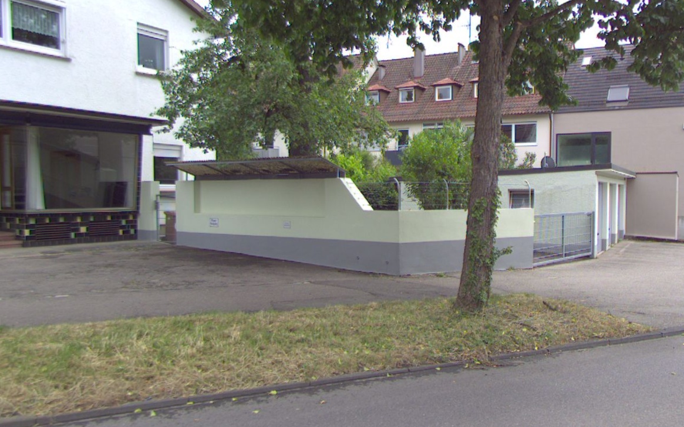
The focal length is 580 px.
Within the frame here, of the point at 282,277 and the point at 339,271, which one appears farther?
the point at 339,271

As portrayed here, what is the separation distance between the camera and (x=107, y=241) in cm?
1408

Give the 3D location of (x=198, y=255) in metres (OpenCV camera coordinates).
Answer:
(-2.93, 0.83, 12.25)

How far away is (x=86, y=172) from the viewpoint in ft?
61.0

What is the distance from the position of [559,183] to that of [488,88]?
10.2 metres

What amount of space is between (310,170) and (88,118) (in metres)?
5.64

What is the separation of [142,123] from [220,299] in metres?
8.54

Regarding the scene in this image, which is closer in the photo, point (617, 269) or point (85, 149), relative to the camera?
point (617, 269)

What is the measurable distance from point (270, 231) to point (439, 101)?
2760cm

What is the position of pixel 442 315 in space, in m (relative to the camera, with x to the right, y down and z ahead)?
(1.19, 1.15, 6.69)

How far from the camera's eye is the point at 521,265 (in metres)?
12.3

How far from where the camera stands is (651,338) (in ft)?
22.0

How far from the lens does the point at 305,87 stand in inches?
501

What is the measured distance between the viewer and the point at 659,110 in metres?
30.9

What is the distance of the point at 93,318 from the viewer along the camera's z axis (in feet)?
22.9

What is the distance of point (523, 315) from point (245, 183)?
8298mm

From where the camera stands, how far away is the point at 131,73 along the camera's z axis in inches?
678

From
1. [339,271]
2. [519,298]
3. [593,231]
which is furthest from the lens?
[593,231]

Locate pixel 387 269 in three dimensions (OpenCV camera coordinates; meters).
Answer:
(0.90, 1.04, 11.16)

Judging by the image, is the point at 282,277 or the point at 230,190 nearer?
the point at 282,277

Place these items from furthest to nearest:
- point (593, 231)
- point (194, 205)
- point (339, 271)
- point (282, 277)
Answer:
point (593, 231), point (194, 205), point (339, 271), point (282, 277)

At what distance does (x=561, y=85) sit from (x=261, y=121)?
5.76 m

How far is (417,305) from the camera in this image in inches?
295
